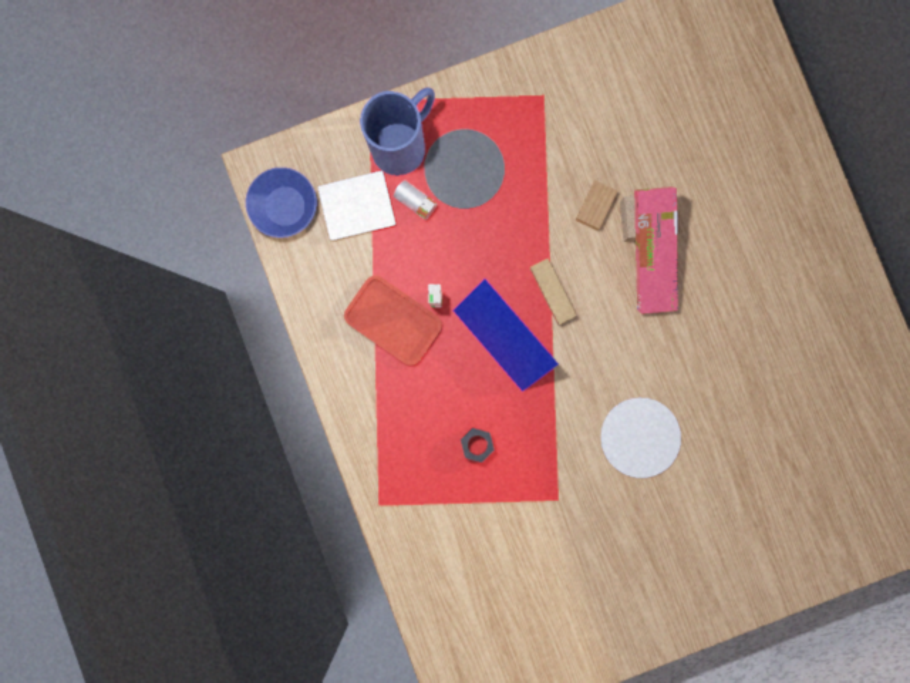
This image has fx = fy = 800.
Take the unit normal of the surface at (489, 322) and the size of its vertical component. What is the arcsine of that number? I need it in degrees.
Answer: 43°
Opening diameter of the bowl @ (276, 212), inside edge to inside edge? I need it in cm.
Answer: 8.5 cm
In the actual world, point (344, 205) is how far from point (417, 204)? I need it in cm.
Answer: 9.3 cm
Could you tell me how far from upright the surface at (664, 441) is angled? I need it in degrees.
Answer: 90°
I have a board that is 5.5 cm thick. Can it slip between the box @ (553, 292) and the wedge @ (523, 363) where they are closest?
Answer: no
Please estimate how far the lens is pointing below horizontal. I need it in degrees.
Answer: 87°
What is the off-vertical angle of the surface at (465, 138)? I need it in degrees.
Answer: 90°
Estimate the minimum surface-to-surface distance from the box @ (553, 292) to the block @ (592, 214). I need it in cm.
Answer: 6.3 cm
